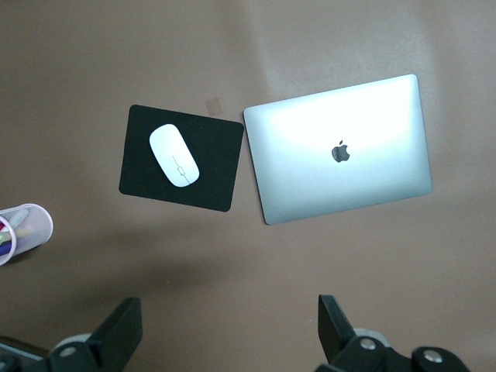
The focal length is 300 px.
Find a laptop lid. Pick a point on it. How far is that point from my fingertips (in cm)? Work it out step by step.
Where the fingertips would meet: at (231, 302), depth ~ 16.4 cm
Laptop lid: at (343, 149), depth ~ 52.3 cm
Ahead = object depth - fingertip depth = 52.3 - 16.4 = 35.9 cm
Right of the fingertips ~ 17.3 cm
Down from the fingertips ~ -13.2 cm
Distance = sqrt(ahead**2 + right**2 + down**2) = sqrt(35.9**2 + 17.3**2 + (-13.2)**2) = 42.0 cm
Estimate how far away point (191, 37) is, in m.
0.515
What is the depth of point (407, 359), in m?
0.103
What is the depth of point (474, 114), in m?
0.519
